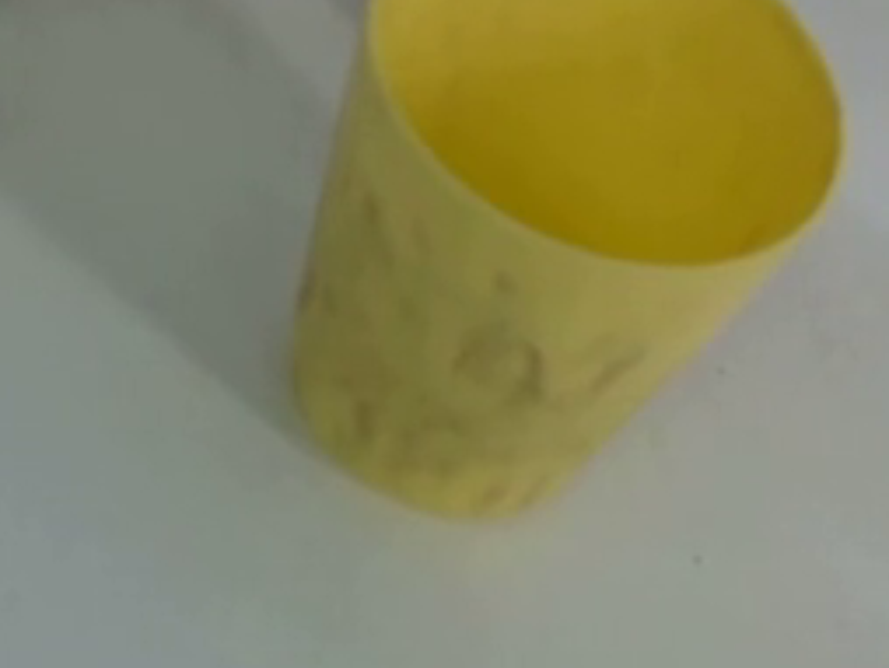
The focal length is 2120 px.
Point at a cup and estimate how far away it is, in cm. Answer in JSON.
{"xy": [589, 134], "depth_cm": 36.9}
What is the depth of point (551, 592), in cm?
37.6
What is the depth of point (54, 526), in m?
0.357
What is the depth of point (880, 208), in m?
0.451
